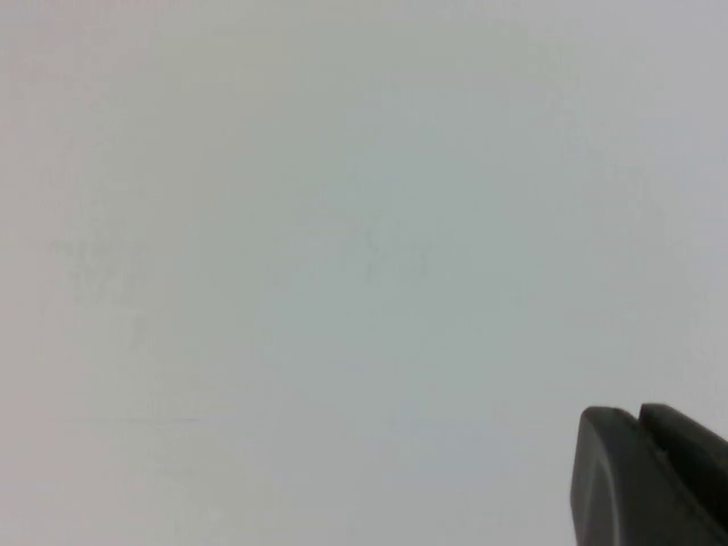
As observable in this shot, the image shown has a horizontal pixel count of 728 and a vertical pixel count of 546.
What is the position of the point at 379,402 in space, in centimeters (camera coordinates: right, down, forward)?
(1.0, 9.4, 52.9)

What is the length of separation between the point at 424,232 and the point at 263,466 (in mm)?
216

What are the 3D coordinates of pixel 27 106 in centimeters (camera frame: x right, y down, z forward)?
(-25.6, -13.1, 52.8)

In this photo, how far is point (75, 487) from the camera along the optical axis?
0.522 meters

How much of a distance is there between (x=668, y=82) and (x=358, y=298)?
28.7cm

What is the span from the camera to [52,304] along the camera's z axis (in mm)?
525

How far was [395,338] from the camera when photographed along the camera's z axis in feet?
1.745

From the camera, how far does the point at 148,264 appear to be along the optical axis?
526 millimetres

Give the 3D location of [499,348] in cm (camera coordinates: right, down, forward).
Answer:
(10.2, 5.3, 53.2)

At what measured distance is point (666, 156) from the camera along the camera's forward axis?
1.737 ft

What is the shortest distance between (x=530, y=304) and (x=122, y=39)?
0.370 meters

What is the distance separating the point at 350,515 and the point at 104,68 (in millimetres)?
387

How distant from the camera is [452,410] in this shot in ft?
1.740

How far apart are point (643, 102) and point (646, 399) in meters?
0.225

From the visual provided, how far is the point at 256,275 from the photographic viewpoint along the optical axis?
526 mm

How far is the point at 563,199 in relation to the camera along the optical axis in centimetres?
52.6

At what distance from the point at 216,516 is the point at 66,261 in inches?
8.79

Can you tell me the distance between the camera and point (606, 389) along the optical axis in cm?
53.0
